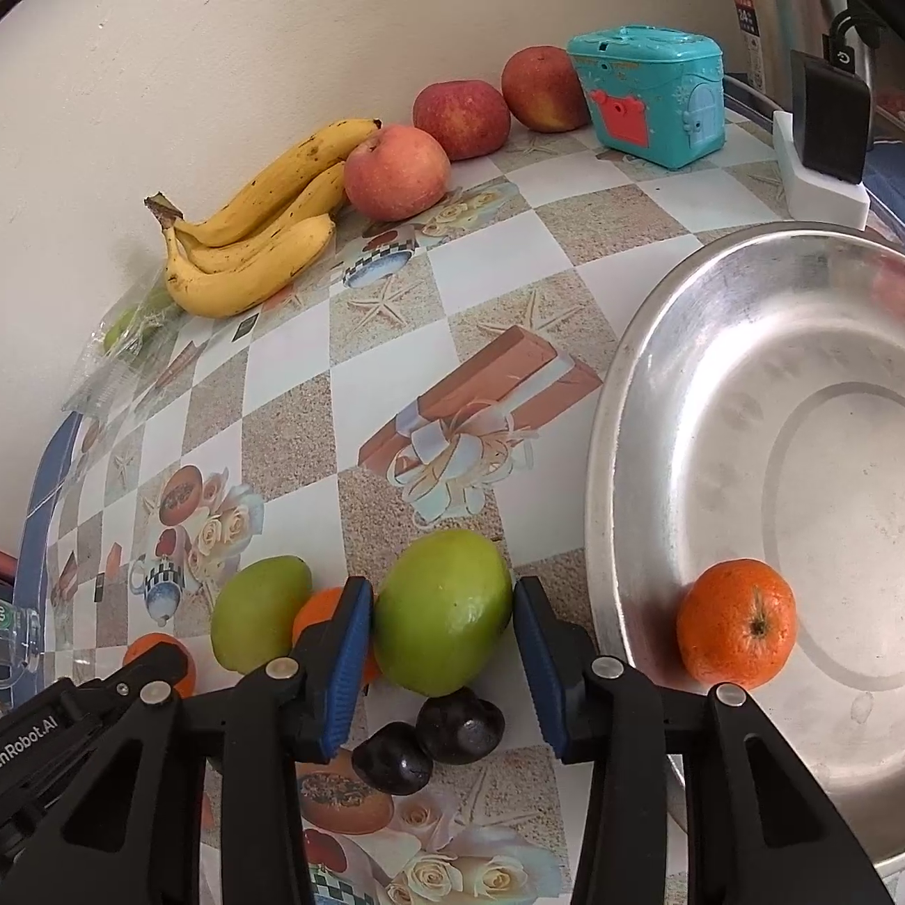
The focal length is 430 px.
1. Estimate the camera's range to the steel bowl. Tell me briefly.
Along the camera's viewing axis, the steel bowl is 11.5 cm out.
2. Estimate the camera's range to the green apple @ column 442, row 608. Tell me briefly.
Along the camera's viewing axis, the green apple @ column 442, row 608 is 10.9 cm out.
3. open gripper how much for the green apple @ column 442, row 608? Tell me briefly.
The breadth of the green apple @ column 442, row 608 is about 3.6 cm.
